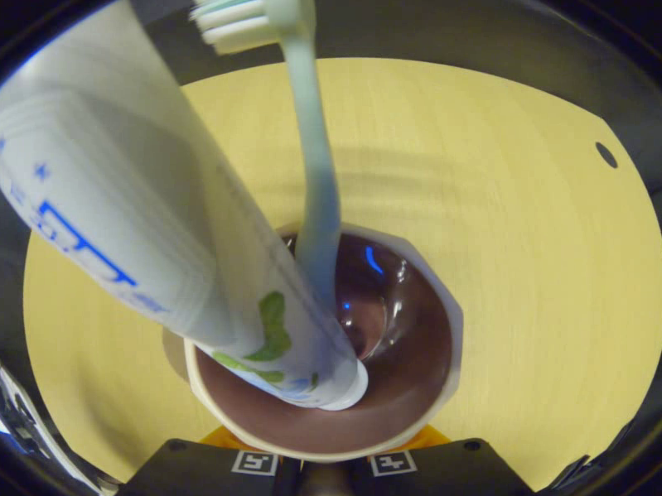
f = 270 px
Operator: farther from camera: the round coaster @ column 172, row 353 or point column 277, row 108?
Robot: Point column 277, row 108.
Operator: Point column 132, row 364 nearer to the lens than point column 501, row 145?
Robot: Yes.
Operator: Does the wooden desktop @ column 521, row 282 sit beyond the 500 millimetres mark from the camera?
Robot: No.
Operator: am i right that point column 265, row 97 is further from camera than point column 548, row 251
Robot: Yes.
